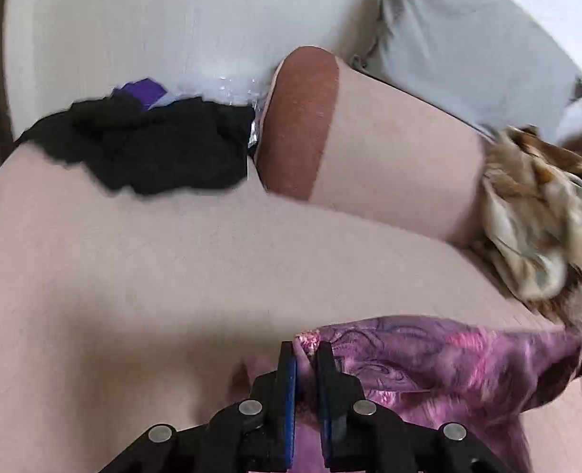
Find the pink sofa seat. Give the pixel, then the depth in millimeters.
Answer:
[118, 278], 309 millimeters

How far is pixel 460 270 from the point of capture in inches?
19.45

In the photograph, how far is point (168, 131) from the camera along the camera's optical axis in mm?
378

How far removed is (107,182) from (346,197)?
0.39 m

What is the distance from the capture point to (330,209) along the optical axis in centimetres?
50.2

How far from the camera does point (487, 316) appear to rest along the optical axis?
1.394 ft

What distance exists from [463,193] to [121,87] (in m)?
0.88

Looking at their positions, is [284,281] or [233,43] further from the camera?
[233,43]

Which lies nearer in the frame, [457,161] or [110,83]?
[457,161]

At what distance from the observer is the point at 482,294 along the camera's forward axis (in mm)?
462

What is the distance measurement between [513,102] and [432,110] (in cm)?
25.9

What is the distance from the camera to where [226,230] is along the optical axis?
1.335 feet

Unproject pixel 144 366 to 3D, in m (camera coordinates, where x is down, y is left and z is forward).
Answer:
(0.127, 0.151, 0.250)

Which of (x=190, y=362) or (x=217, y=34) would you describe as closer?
(x=190, y=362)

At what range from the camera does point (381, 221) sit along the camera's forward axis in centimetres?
51.9

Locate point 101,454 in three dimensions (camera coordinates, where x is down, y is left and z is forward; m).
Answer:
(0.194, 0.183, 0.171)

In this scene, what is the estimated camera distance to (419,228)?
1.734 ft

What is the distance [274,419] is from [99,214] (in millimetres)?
413

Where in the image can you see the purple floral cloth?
(442, 363)
